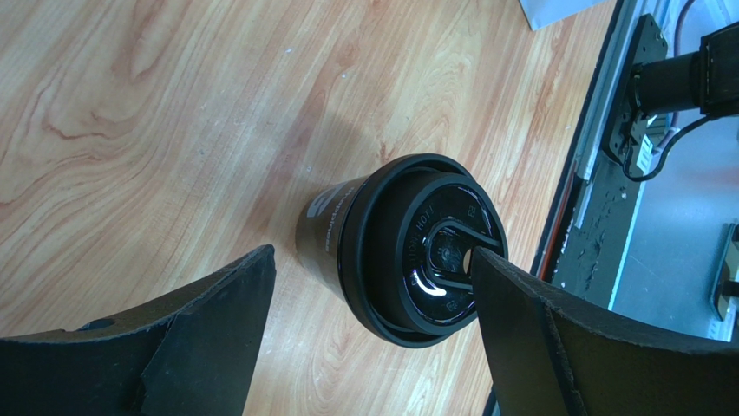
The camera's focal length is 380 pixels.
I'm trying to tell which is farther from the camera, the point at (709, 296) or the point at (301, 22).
The point at (709, 296)
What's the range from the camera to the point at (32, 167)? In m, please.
Around 0.172 meters
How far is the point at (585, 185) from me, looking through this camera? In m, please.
Around 0.420 meters
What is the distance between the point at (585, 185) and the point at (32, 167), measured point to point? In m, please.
Around 0.467 meters
